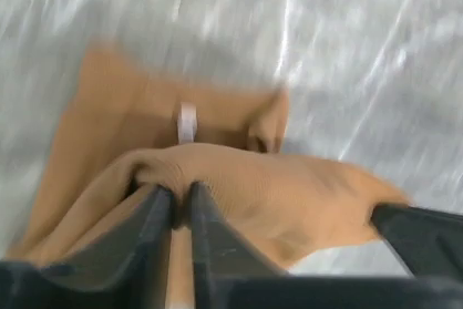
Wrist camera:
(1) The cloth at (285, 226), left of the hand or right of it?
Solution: right
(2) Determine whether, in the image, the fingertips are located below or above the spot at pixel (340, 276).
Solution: above
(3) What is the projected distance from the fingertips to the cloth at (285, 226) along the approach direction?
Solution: about 2.8 centimetres
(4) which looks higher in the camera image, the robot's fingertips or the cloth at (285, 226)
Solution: the robot's fingertips
